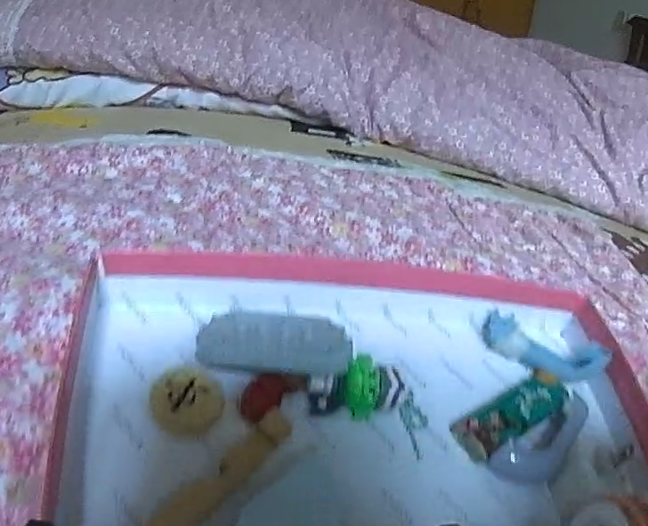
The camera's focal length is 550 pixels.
Please tell me the depth of the folded pink quilt at pixel (353, 70) as seen from the camera. (Unit: m) Answer in JSON.
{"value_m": 0.702}
Give me the range from the camera to the round yellow disc. (Unit: m) Answer in JSON.
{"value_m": 0.205}
